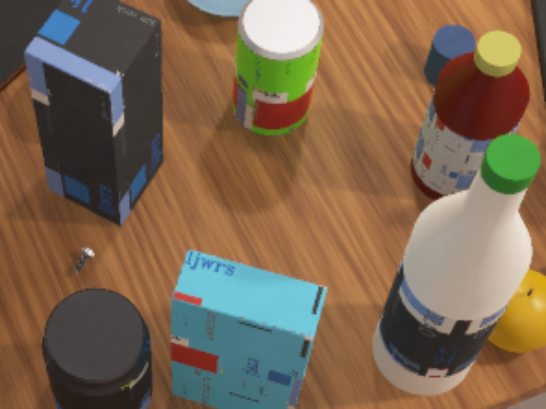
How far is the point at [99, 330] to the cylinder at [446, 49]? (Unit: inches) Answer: About 15.7 in.
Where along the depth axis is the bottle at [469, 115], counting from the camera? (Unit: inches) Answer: About 38.5 in.
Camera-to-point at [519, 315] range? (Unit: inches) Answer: About 38.8 in.
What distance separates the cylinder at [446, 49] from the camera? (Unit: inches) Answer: About 43.5 in.
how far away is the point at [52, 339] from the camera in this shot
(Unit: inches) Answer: About 35.0 in.
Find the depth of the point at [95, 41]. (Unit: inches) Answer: About 35.3 in.
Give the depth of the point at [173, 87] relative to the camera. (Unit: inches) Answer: About 44.2 in.
